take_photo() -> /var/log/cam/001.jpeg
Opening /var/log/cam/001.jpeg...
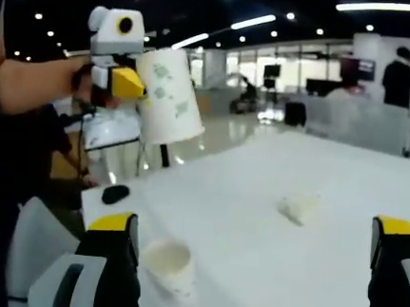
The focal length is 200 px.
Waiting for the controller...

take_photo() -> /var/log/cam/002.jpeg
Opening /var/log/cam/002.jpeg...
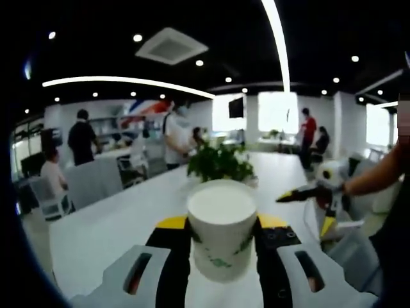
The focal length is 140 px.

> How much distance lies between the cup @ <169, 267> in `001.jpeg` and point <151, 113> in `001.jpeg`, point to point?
20.0 centimeters
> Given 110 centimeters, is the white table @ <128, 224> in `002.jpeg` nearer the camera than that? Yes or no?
yes
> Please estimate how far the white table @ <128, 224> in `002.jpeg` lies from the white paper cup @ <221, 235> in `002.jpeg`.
64.9 centimeters
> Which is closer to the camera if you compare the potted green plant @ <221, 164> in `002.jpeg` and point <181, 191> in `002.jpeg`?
the potted green plant @ <221, 164> in `002.jpeg`
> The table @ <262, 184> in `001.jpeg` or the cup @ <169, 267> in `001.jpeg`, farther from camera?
the table
